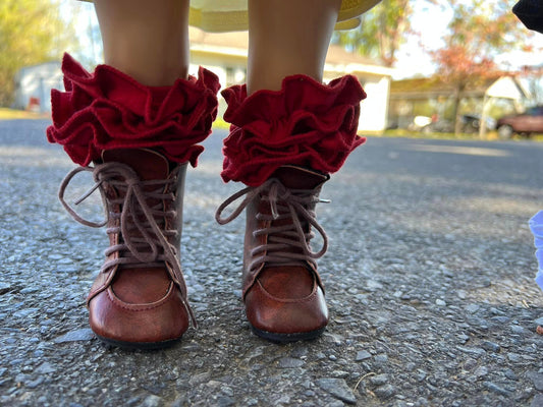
Along the viewing direction, how far away is the brown leather boot at (139, 250)?
A) 4.1 in
B) 10.7 in
C) 6.6 in
D) 2.5 in
Answer: B
What's the camera's distance to the red ruffled sock at (130, 113)?
A) 9.9 in
B) 21.3 in
Answer: A
Estimate depth: the spot at pixel (152, 288).
A) 20.4 in
B) 10.4 in
C) 7.4 in
D) 14.6 in
Answer: B
From where this photo was taken, how far away is the spot at pixel (103, 124)?
A) 15.9 in
B) 9.8 in
Answer: B
From the brown leather boot at (139, 250), how far is the red ruffled sock at (130, 113)?
A) 3.1 in
B) 1.6 in
C) 1.1 in
D) 2.2 in
Answer: D
